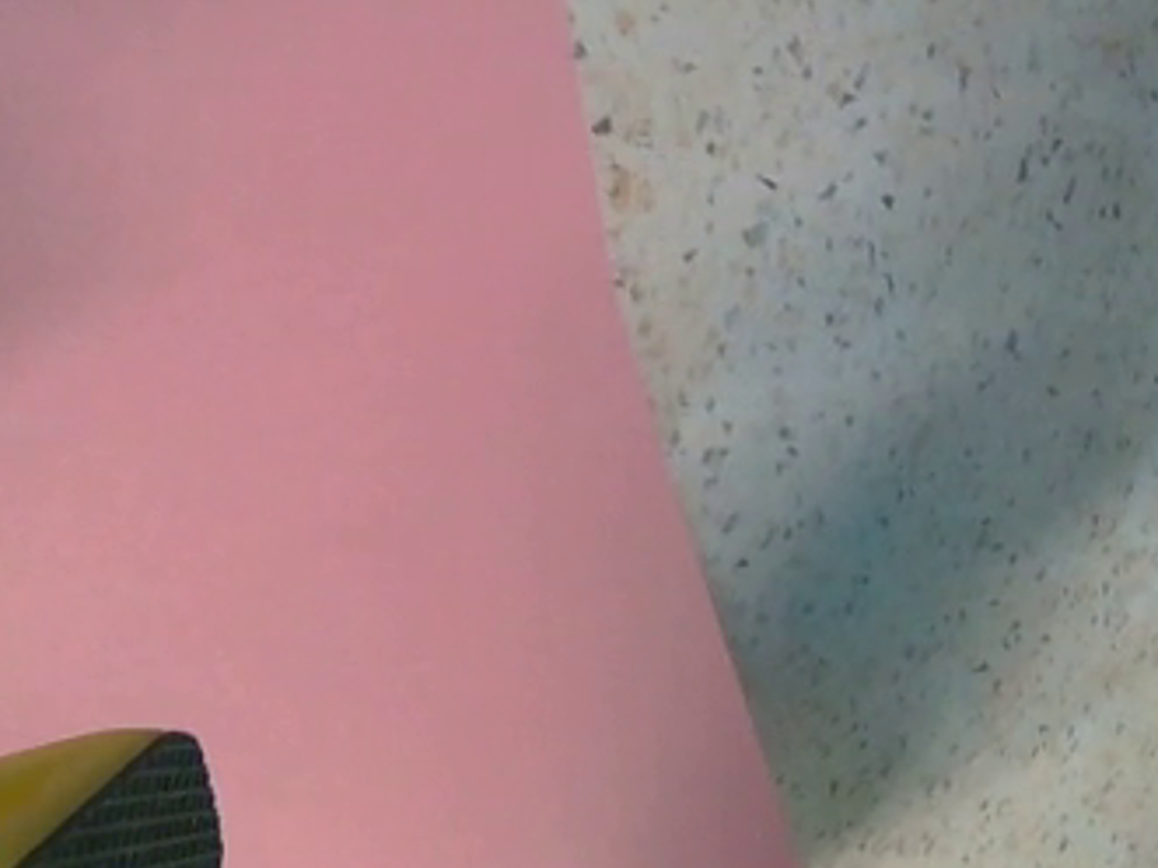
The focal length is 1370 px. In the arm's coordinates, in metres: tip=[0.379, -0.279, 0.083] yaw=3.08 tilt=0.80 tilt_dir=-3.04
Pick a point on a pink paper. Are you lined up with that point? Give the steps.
Pink paper: pixel (103, 334)
Going straight down, the gripper lands at: (242, 460)
Offset right in the image ~ -0.012 m
Offset up in the image ~ 0.017 m
Image right, in the arm's axes = (cos(yaw), sin(yaw)) = (cos(3.08), sin(3.08)) = (-0.998, 0.062)
Image up, in the arm's axes = (-sin(yaw), cos(yaw)) = (-0.062, -0.998)
Move = offset right * image right + offset up * image up = -0.012 * (-0.998, 0.062) + 0.017 * (-0.062, -0.998) = (0.011, -0.018) m
Goal = tip + move = (0.379, -0.279) + (0.011, -0.018) = (0.390, -0.297) m
Length of the move = sqrt(0.011**2 + (-0.018)**2) = 0.021 m
Lined up (within 0.02 m)? 0.021 >= 0.02, so no
